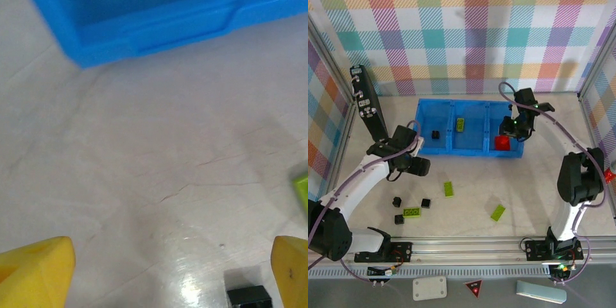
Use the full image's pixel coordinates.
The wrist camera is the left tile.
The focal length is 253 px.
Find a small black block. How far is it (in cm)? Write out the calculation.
Pixel: (249, 297)
Edge pixels: (228, 296), (270, 296)
Size in pixels = 270 − 228 = 42 px
True size ≈ 3.2 cm
Distance = focal length × true size ÷ size in pixels = 253 × 3.2 ÷ 42 = 19.3 cm
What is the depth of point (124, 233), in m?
0.214
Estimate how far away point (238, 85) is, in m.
0.209
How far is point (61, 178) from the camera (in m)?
0.213
